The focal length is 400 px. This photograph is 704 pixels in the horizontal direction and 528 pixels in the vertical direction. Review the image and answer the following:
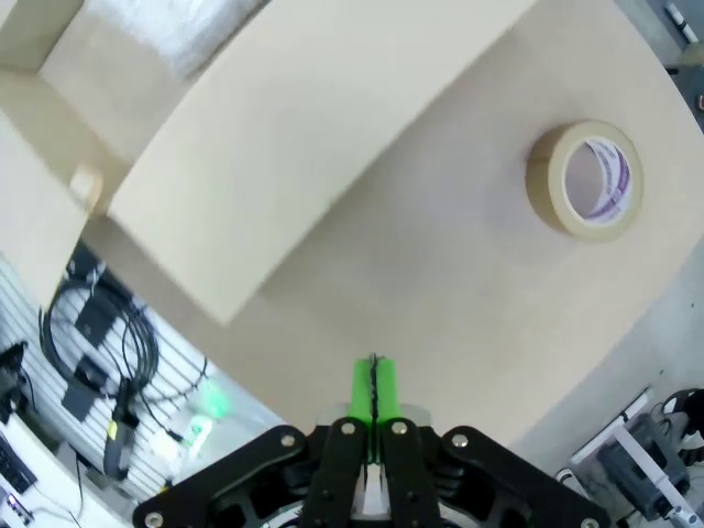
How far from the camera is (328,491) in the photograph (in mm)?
80

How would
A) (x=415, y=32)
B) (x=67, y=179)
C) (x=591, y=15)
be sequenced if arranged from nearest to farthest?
(x=415, y=32) < (x=67, y=179) < (x=591, y=15)

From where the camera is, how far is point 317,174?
0.783 ft

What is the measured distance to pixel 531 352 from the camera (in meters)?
0.390

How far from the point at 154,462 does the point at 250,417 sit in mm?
246

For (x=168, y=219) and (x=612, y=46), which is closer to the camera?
(x=168, y=219)

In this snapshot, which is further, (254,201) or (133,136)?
(133,136)

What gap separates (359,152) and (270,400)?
289 mm

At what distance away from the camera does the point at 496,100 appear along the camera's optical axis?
325mm

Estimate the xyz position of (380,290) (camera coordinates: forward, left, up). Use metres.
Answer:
(0.372, -0.026, -0.017)

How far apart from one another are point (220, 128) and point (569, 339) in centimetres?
39.7

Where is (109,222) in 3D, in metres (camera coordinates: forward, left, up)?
(0.355, 0.254, 0.053)

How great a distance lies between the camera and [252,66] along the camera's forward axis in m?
0.226

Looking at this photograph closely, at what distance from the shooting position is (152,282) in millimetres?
371

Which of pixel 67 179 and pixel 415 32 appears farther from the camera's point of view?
pixel 67 179

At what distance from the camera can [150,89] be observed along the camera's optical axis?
1.044 feet

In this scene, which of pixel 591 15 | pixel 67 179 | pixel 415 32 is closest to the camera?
pixel 415 32

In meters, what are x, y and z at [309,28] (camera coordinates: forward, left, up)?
(0.218, 0.028, 0.157)

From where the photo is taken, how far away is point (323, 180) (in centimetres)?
23.9

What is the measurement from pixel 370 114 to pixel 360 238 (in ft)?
0.480

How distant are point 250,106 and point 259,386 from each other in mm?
286

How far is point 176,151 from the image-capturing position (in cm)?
24.2

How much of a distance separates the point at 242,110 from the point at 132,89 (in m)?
0.186
